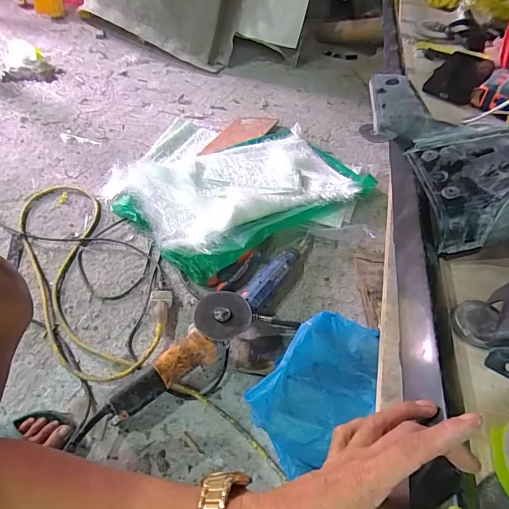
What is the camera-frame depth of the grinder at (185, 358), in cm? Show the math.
Edges: (240, 295), (122, 416)
Actual span parallel to the image plane ≈ 31.0 cm
Apparent span = √((240 - 122)² + (416 - 295)²) = 169 px
Focal length ≈ 400 px
Depth = focal length · actual span / apparent span = 400 · 31.0 / 169 = 73.4 cm
